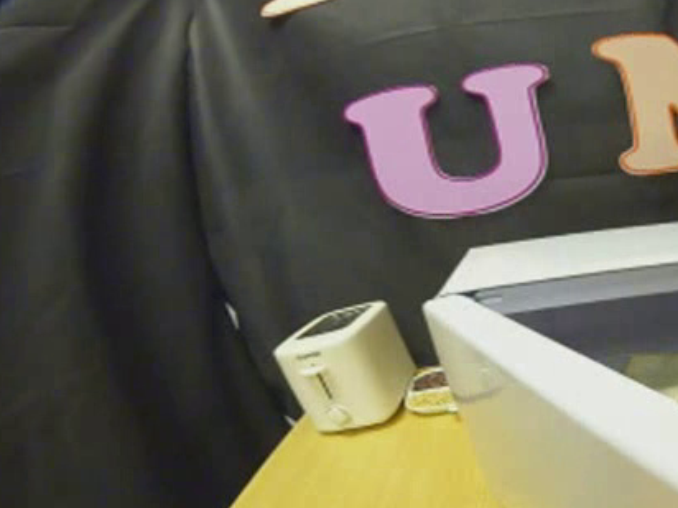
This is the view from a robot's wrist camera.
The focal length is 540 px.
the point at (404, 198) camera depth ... 79.4 centimeters
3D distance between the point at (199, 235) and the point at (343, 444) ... 46.0 centimeters
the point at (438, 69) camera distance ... 73.2 centimeters
